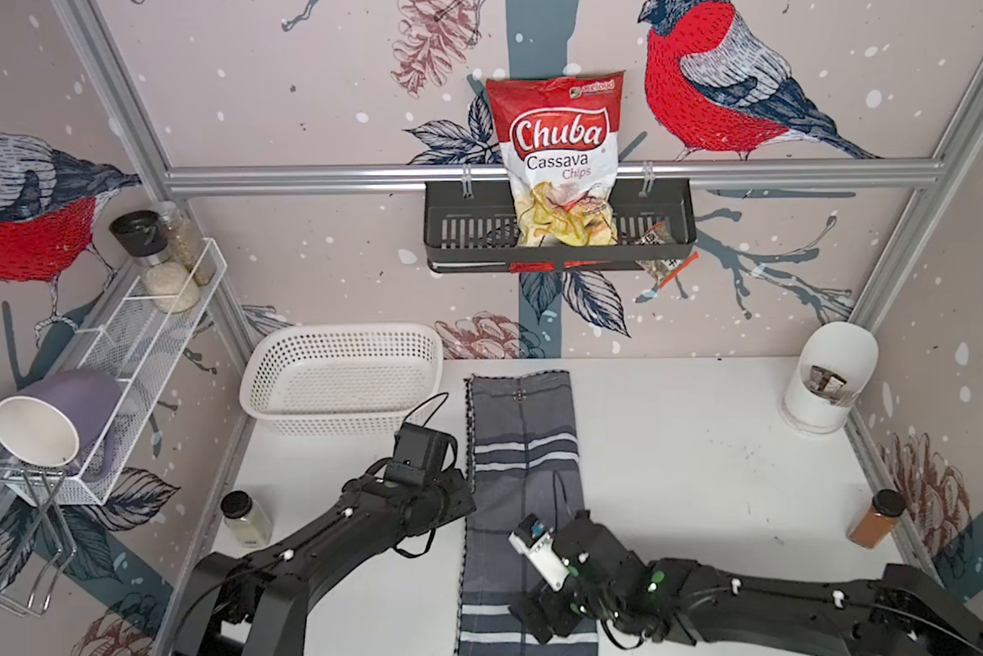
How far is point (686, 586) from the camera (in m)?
0.612
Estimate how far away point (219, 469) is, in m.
1.146
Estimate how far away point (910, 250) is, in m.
1.039
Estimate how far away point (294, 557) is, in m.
0.519
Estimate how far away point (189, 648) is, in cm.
46.7
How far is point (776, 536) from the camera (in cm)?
99.1
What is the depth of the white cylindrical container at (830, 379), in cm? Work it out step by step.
Edge pixels: (808, 433), (853, 325)
Real span ≈ 20.1 cm
Span in the image = √((853 - 808)² + (433 - 325)²) = 117 px
Focal length ≈ 610 px
Distance = focal length × real span / span in the image = 610 × 20.1 / 117 = 104.8 cm
